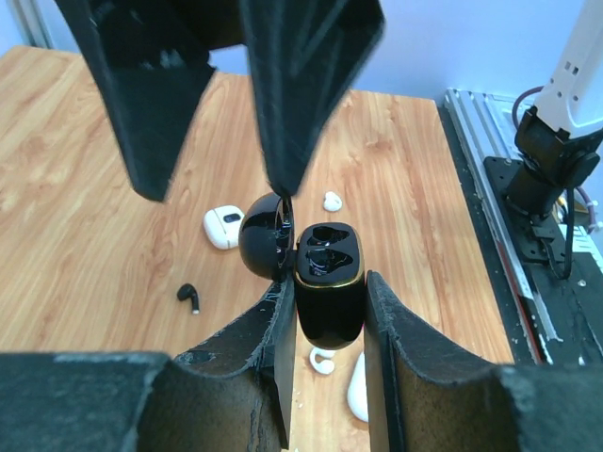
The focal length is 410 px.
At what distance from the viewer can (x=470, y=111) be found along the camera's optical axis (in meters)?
0.704

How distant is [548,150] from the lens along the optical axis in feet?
1.423

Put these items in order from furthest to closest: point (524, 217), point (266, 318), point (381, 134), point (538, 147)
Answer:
point (381, 134) > point (524, 217) > point (538, 147) > point (266, 318)

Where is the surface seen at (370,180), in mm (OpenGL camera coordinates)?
(96, 62, -553)

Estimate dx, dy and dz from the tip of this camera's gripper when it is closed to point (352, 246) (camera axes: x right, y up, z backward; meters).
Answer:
(0.005, 0.012, 0.016)

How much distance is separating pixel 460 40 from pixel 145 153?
690 millimetres

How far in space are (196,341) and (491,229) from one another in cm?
38.5

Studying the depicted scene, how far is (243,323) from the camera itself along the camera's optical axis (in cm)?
9.5

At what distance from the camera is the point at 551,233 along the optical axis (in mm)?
500

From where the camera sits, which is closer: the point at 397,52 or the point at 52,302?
the point at 52,302

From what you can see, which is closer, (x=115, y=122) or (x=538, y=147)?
(x=115, y=122)

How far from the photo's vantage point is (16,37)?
70.2cm

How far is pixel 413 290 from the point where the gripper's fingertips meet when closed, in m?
0.311

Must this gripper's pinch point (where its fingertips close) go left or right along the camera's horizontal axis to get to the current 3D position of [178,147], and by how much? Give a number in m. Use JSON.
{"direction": "left", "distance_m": 0.061}

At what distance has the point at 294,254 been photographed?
0.135 metres

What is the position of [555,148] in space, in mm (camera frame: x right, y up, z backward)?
(280, 86, -425)

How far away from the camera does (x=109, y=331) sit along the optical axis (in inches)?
14.94

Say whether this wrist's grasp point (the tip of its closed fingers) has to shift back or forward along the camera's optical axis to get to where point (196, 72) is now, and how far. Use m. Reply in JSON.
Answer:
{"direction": "forward", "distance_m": 0.032}

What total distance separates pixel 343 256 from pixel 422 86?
70.9cm

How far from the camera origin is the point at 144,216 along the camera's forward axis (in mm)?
476

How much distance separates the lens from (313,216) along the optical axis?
1.637ft

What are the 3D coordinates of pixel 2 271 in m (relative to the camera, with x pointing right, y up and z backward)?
(-0.286, -0.044, -0.414)

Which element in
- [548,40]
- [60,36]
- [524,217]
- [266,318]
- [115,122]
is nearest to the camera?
[266,318]

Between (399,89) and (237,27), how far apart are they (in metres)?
0.641

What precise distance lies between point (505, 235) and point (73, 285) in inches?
19.33

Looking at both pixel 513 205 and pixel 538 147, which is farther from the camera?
pixel 513 205

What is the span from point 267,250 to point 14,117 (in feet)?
1.948
